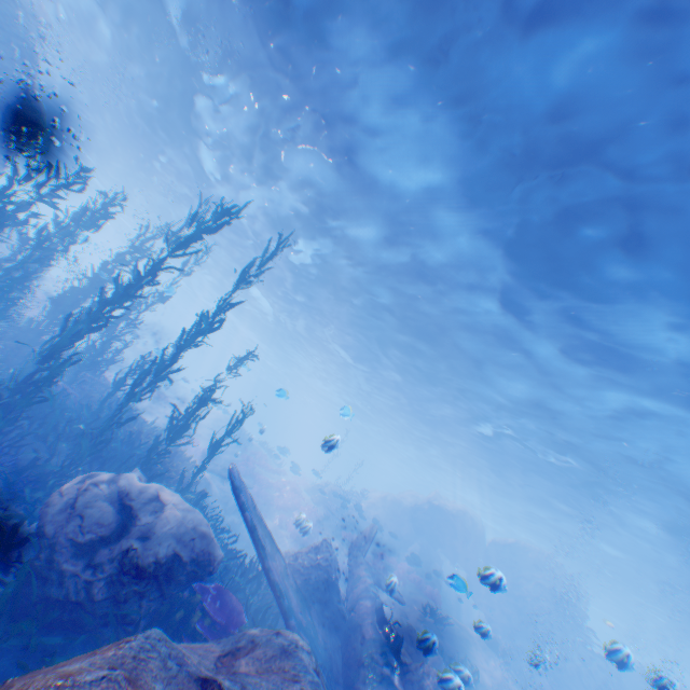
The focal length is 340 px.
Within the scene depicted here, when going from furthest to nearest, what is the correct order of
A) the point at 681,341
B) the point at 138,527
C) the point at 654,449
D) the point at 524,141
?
the point at 654,449
the point at 681,341
the point at 524,141
the point at 138,527

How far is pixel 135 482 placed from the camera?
6.08 metres

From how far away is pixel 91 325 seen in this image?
811 centimetres

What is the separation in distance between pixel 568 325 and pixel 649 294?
2.71 meters

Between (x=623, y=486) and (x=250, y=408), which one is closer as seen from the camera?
(x=250, y=408)

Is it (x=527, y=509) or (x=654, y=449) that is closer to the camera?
(x=654, y=449)

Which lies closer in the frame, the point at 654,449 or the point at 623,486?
the point at 654,449

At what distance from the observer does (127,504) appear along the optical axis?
19.0 feet

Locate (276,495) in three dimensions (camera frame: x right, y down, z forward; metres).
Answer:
(-5.08, 11.16, 25.59)

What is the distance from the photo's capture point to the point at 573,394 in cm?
1477

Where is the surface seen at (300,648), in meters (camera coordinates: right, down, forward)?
(-0.60, 4.07, 4.62)

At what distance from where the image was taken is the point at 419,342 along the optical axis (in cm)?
1962

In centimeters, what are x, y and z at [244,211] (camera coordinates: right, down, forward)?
(-598, -790, 2047)

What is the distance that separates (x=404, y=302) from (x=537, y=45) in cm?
1115

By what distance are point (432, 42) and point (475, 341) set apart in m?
11.4

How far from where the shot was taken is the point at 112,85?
728 inches

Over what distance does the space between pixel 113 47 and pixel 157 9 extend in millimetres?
5441

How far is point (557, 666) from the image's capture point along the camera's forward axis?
910 inches

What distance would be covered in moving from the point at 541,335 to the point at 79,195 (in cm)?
5874

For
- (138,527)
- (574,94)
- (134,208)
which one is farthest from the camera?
(134,208)

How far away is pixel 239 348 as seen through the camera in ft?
217

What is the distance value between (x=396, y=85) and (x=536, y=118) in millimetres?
3738

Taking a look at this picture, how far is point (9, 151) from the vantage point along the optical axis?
12609 mm
